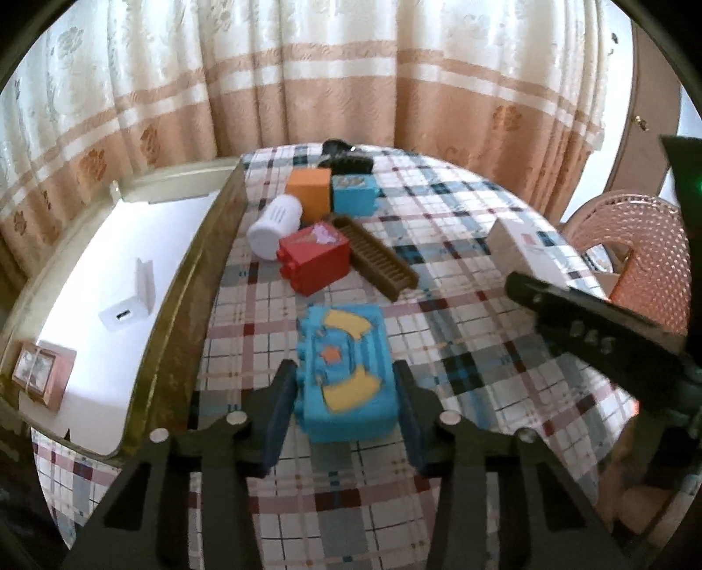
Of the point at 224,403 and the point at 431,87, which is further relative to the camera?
the point at 431,87

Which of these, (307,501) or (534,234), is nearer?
(307,501)

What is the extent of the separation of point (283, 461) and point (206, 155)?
19.27 inches

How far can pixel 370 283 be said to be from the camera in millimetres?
191

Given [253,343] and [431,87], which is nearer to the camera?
[253,343]

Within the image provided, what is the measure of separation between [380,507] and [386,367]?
0.225 feet

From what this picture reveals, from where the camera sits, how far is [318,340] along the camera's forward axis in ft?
0.402

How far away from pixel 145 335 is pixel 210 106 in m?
0.414

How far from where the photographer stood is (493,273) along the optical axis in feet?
0.640

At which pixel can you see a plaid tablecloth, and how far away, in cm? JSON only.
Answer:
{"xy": [461, 333], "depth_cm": 16.2}

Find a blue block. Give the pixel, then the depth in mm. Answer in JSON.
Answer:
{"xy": [345, 373], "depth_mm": 110}

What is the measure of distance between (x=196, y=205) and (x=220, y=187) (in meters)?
0.034

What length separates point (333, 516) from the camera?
93mm

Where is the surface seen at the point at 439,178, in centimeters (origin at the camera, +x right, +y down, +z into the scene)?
(12.2, -15.3, 30.0)

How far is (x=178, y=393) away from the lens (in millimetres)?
116

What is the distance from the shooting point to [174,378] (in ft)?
0.372

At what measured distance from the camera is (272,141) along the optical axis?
398 millimetres

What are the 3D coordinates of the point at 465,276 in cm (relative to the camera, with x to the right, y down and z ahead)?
(9.5, -1.8, 19.4)

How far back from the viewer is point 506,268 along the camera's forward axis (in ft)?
0.519
